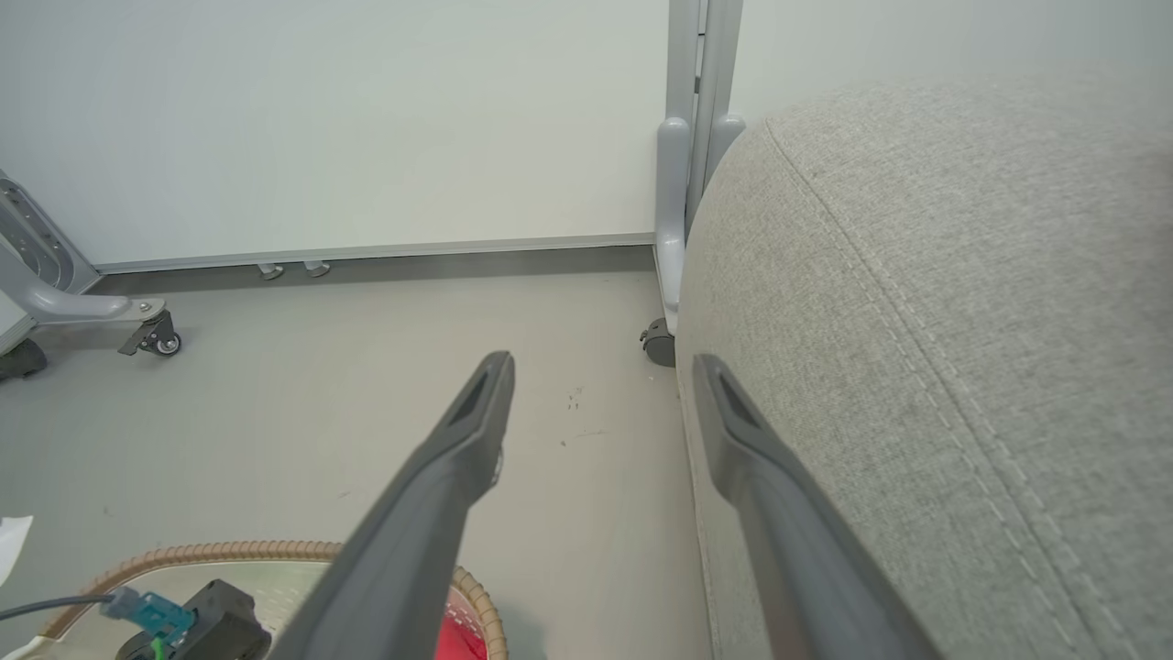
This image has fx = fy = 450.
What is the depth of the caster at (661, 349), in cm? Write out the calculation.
Real size ~ 5.8 cm
Edge pixels: (650, 326), (670, 367)
Apparent size = sqrt((670 - 650)**2 + (367 - 326)**2) = 46 px
Distance = focal length * real size / apparent size = 450 * 5.8 / 46 = 56.7 cm
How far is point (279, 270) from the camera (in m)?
0.791
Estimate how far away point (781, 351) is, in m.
0.190
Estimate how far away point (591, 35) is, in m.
0.497
